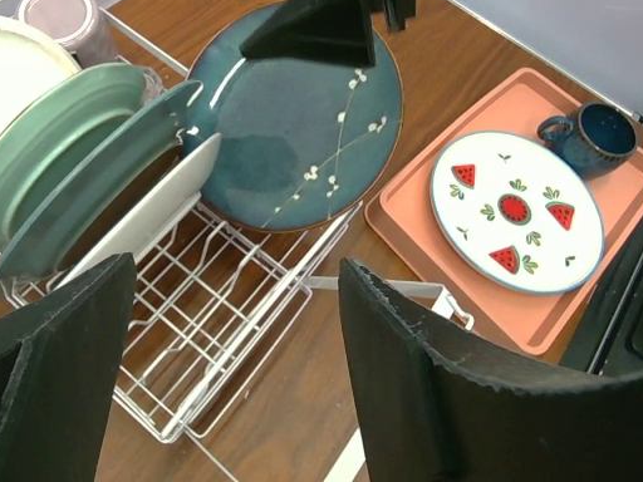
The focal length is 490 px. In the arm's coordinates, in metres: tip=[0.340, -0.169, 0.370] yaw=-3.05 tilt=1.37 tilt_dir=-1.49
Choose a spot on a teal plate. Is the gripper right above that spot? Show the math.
Teal plate: at (57, 131)
Going straight down, the gripper lands at: (214, 401)
Offset right in the picture: about -0.113 m
Offset up in the picture: about 0.137 m
Picture right, in the arm's axes = (cos(yaw), sin(yaw)) = (cos(-3.05), sin(-3.05)) = (-0.996, -0.091)
Picture up, in the arm's axes = (-sin(yaw), cos(yaw)) = (0.091, -0.996)
Move = offset right * picture right + offset up * picture up = -0.113 * (-0.996, -0.091) + 0.137 * (0.091, -0.996) = (0.125, -0.126) m
New position = tip + move = (0.340, -0.169) + (0.125, -0.126) = (0.465, -0.295) m
Length of the move = sqrt(0.125^2 + (-0.126)^2) = 0.177 m
Lined up (within 0.02 m)? 0.177 >= 0.02, so no
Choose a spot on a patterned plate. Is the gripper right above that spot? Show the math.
Patterned plate: at (308, 129)
Going straight down, the gripper lands at: (214, 401)
Offset right in the picture: about 0.073 m
Offset up in the picture: about 0.212 m
Picture right, in the arm's axes = (cos(yaw), sin(yaw)) = (cos(-3.05), sin(-3.05)) = (-0.996, -0.091)
Picture up, in the arm's axes = (-sin(yaw), cos(yaw)) = (0.091, -0.996)
Move = offset right * picture right + offset up * picture up = 0.073 * (-0.996, -0.091) + 0.212 * (0.091, -0.996) = (-0.053, -0.218) m
New position = tip + move = (0.340, -0.169) + (-0.053, -0.218) = (0.287, -0.387) m
Length of the move = sqrt((-0.053)^2 + (-0.218)^2) = 0.224 m
Lined up (within 0.02 m)? 0.224 >= 0.02, so no
